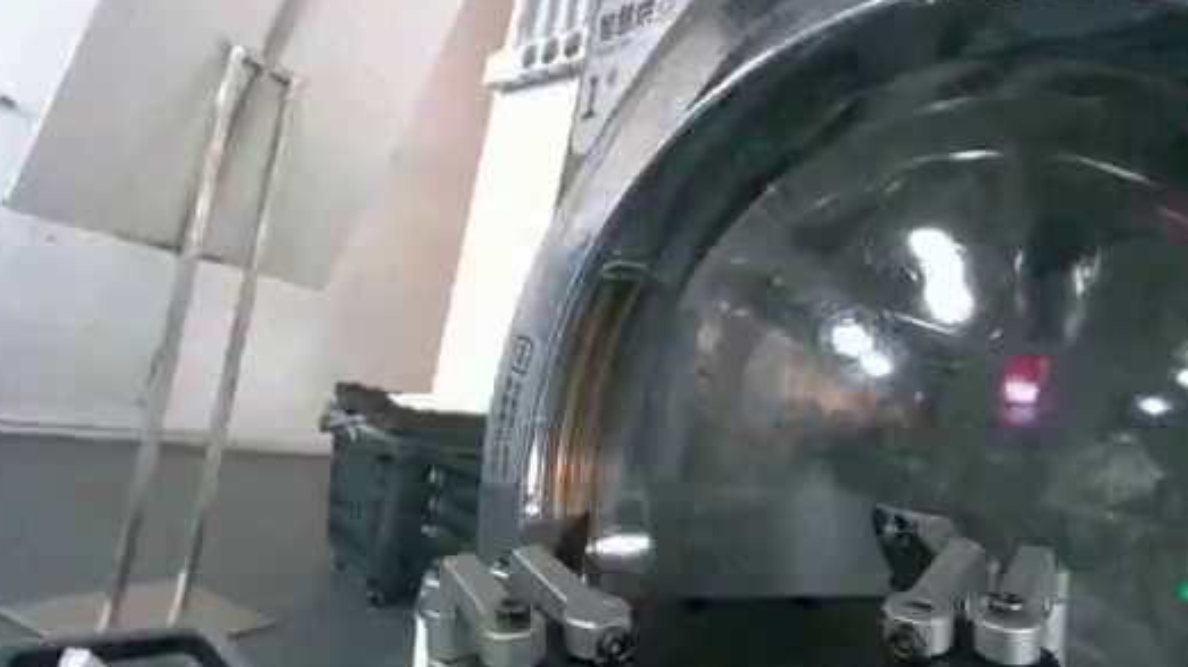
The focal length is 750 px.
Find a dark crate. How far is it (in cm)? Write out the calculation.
Position in the image: (413, 499)
Endpoints: (389, 605), (404, 405)
Size in pixels = sqrt((404 - 389)^2 + (605 - 405)^2) = 201 px
Actual size: about 43.0 cm
Distance from the camera = focal length * actual size / size in pixels = 750 * 43.0 / 201 = 160.4 cm
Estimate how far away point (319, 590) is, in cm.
160.7
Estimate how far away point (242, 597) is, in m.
1.49
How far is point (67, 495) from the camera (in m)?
1.94
